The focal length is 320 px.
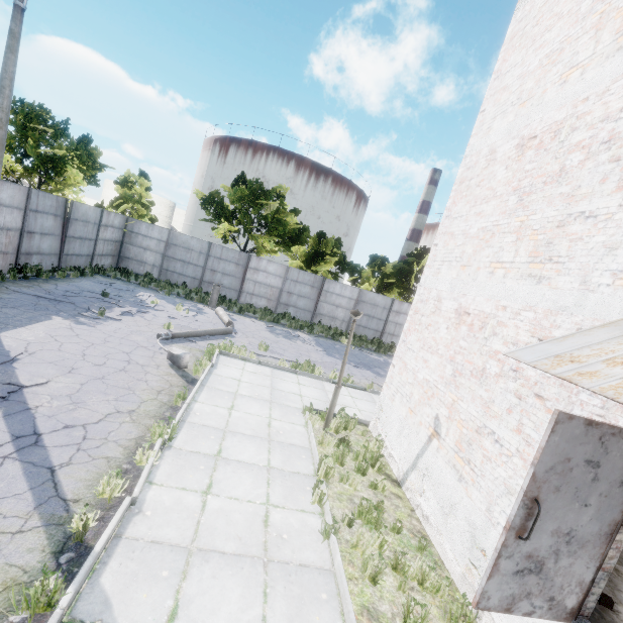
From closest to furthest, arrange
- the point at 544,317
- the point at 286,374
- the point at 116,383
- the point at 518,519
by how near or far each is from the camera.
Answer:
the point at 518,519
the point at 544,317
the point at 116,383
the point at 286,374

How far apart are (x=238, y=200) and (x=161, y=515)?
73.1 ft

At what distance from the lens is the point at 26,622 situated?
3.01 metres

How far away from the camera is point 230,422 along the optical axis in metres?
7.53

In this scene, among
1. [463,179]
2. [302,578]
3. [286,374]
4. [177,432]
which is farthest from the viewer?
[286,374]

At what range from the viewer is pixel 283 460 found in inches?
263

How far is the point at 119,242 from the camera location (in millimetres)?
22412

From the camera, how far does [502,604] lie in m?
3.20

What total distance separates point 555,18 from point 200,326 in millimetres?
14535

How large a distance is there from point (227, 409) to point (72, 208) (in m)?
15.2

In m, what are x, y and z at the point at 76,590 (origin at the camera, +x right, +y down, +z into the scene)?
(-2.40, 2.85, 3.28)

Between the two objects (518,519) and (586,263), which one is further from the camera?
(586,263)

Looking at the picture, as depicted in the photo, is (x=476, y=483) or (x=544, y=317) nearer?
(x=544, y=317)

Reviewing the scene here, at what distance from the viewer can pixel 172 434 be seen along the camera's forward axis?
617cm

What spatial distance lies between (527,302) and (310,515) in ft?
16.4

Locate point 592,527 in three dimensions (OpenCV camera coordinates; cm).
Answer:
(279, 215, 318)

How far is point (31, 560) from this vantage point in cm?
353

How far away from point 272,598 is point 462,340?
205 inches

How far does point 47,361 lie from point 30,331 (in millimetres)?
2125

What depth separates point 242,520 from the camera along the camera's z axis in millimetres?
4897

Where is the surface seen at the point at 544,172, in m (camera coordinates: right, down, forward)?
(4.03, -2.40, 5.59)

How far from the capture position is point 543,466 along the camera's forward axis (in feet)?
9.83

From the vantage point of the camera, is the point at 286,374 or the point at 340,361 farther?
the point at 340,361
